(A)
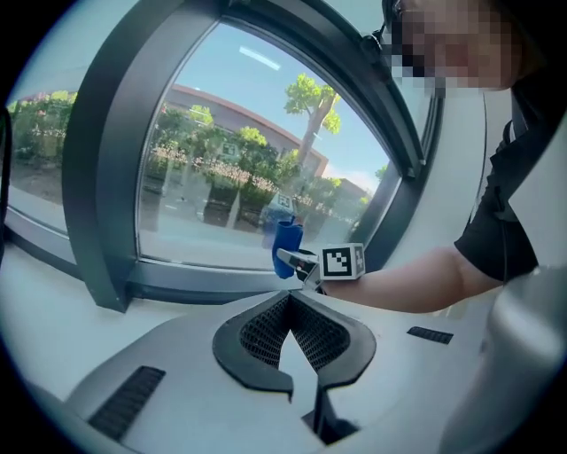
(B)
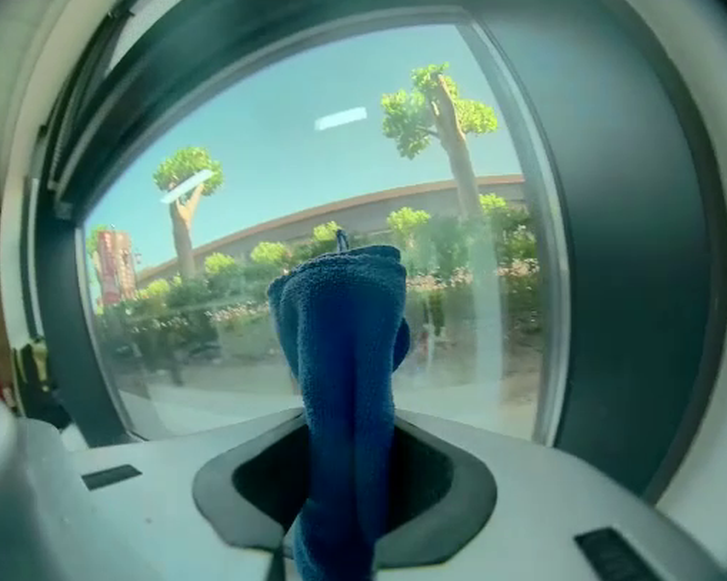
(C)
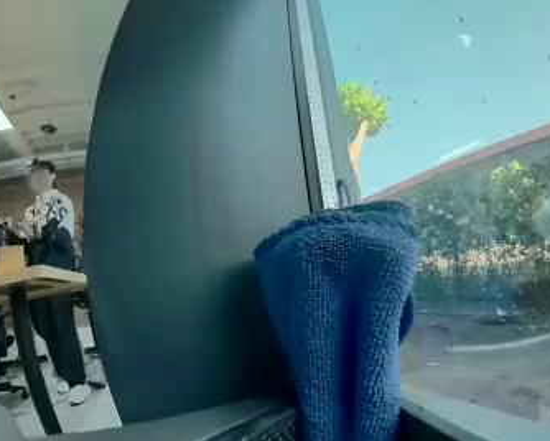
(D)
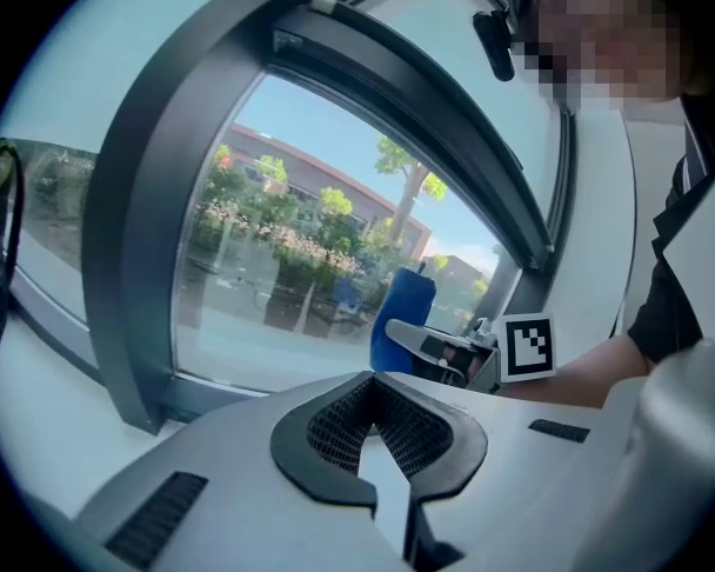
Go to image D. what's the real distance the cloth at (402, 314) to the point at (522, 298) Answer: 61.0 centimetres
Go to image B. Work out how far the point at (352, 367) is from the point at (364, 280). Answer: 3.4 centimetres
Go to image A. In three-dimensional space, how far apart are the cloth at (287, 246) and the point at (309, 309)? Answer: 25.5 centimetres
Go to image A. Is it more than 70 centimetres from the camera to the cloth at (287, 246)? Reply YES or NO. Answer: NO
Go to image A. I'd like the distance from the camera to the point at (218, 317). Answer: 6.3 centimetres
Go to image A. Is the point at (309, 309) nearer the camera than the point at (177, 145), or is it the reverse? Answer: The point at (309, 309)
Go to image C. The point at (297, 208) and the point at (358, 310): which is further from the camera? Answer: The point at (297, 208)
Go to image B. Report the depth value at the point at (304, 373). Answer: 8.2 centimetres
